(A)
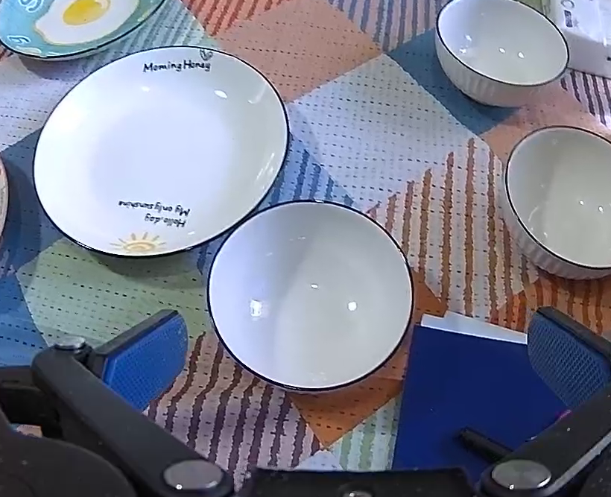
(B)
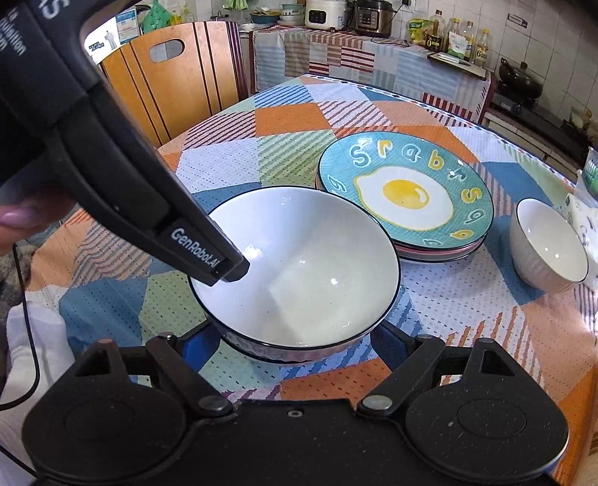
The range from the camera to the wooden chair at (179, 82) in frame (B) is 542 mm.
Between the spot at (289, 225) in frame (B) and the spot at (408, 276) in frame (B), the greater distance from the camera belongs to the spot at (408, 276) in frame (B).
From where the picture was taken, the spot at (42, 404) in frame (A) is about 87 mm away.
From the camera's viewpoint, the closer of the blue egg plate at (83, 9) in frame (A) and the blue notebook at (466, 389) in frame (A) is the blue notebook.
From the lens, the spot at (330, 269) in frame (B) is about 165 mm away.
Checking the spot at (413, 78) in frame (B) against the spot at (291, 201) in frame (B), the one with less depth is the spot at (291, 201) in frame (B).
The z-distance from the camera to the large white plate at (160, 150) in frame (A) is 428 mm.
